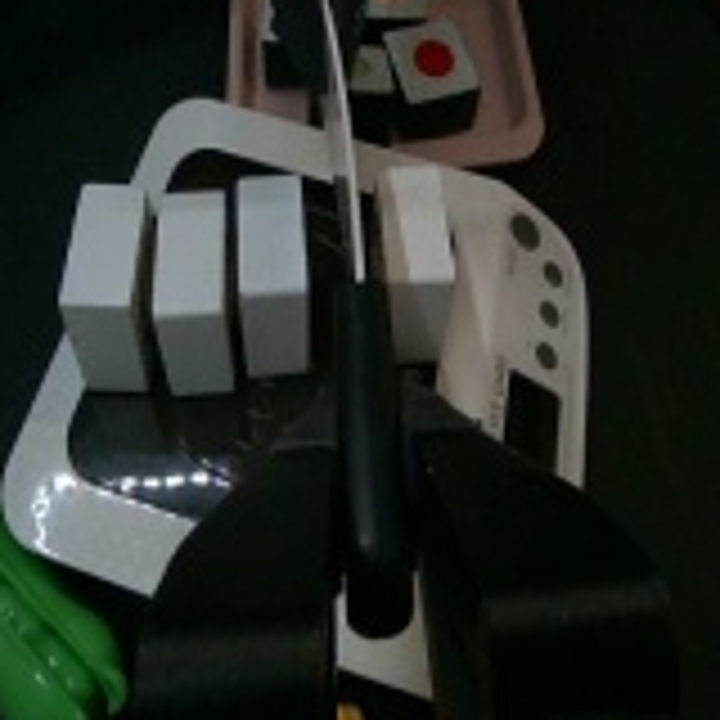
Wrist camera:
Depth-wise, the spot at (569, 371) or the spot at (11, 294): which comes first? the spot at (569, 371)
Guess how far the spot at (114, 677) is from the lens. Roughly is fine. roughly 19 cm
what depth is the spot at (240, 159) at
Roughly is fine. roughly 26 cm
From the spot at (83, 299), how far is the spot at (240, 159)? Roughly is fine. roughly 9 cm
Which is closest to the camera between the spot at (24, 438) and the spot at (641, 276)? the spot at (24, 438)
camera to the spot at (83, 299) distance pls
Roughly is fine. roughly 19 cm
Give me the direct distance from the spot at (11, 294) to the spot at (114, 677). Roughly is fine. roughly 13 cm
